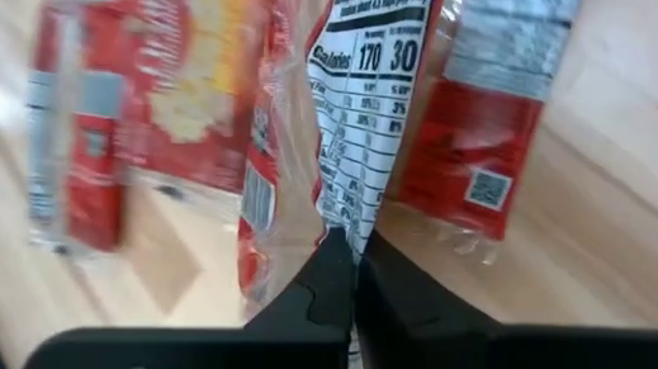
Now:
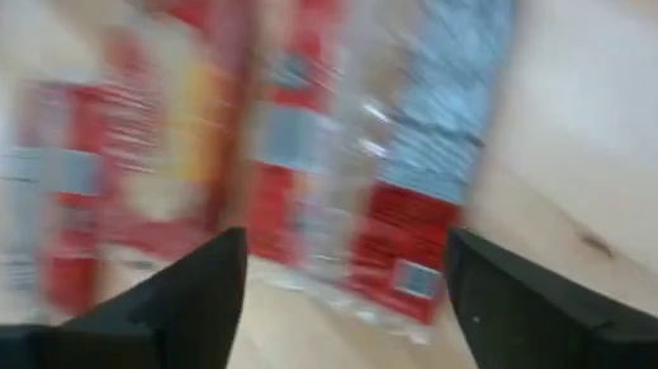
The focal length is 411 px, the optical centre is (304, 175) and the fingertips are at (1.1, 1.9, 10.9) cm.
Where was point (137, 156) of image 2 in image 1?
[164, 72]
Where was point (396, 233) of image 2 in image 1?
[465, 138]
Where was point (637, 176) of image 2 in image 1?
out of view
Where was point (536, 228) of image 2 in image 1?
[637, 125]
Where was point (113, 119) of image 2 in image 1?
[136, 34]
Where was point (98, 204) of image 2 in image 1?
[120, 127]
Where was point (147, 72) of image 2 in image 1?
out of view
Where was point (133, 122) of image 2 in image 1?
[160, 35]
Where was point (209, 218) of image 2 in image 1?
[240, 134]
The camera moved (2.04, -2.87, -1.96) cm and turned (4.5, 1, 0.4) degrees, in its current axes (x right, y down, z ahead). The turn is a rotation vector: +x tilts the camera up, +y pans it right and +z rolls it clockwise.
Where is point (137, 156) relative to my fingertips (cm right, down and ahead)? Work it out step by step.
In image 1: (164, 72)
Lens distortion: small
Without the rotation = (164, 72) rotated by (-4.5, -1, -0.4) degrees = (158, 106)
Parallax in y = 106 - 156 = -50 px
Pixels from centre = 106 - 175 = -69 px
Depth = (focal length * move down - pixels from centre * move ahead) / parallax = (411 * (-2.87) - (-69) * (-1.96)) / (-50) = (-1179.57 - 135.24) / (-50) = -1314.81 / (-50) = 26.3 cm
Right of the camera = (x - centre x) * depth / focal length = (137 - 304) * 26.3 / 411 = -10.7 cm
Down from the camera = (y - centre y) * depth / focal length = (156 - 175) * 26.3 / 411 = -1.2 cm
From the fingertips = (right, down, depth) - fingertips = (-10.7, -1.2, 26.3) - (1.1, 1.9, 10.9) = (-11.8, -3.1, 15.4) cm
Is that point where the fingertips would close? no
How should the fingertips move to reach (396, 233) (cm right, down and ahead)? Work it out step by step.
In image 1: (465, 138)
Lens distortion: small
Without the rotation = (465, 138) rotated by (-4.5, -1, -0.4) degrees = (456, 169)
Parallax in y = 169 - 233 = -64 px
Pixels from centre = 169 - 175 = -6 px
Depth = (focal length * move down - pixels from centre * move ahead) / parallax = (411 * (-2.87) - (-6) * (-1.96)) / (-64) = (-1179.57 - 11.76) / (-64) = -1191.33 / (-64) = 18.6 cm
Right of the camera = (x - centre x) * depth / focal length = (396 - 304) * 18.6 / 411 = 4.2 cm
Down from the camera = (y - centre y) * depth / focal length = (233 - 175) * 18.6 / 411 = 2.6 cm
From the fingertips = (right, down, depth) - fingertips = (4.2, 2.6, 18.6) - (1.1, 1.9, 10.9) = (3.1, 0.7, 7.7) cm
Is that point where the fingertips would close? no
